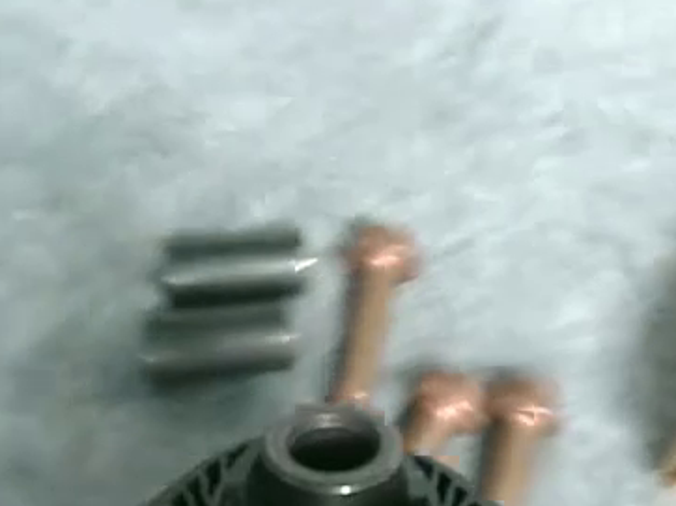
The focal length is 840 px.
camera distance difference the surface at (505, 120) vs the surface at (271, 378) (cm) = 4.7
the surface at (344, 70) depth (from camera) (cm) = 25.6
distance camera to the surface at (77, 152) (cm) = 23.4
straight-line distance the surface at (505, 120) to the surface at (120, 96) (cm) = 11.1
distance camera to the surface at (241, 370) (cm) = 19.5
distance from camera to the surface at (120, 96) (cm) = 24.4
